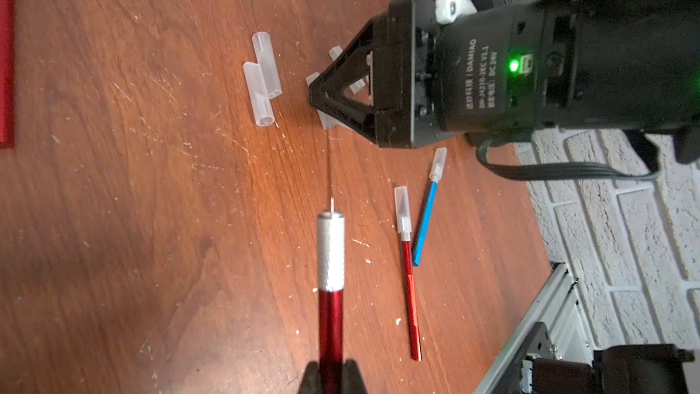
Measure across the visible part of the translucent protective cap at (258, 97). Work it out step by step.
Actual size ≈ 4.3 cm
Opposite edges: (249, 62), (266, 125)
Size in the image = √((266 - 249)² + (125 - 62)²) = 65 px
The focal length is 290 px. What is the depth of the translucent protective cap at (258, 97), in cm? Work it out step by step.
Distance = focal length × actual size / size in the image = 290 × 4.3 / 65 = 19.2 cm
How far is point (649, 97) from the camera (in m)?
0.12
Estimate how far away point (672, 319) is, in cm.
49.2
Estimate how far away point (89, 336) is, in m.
0.13
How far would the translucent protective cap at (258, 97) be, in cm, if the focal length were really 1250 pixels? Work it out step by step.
Distance = focal length × actual size / size in the image = 1250 × 4.3 / 65 = 82.7 cm
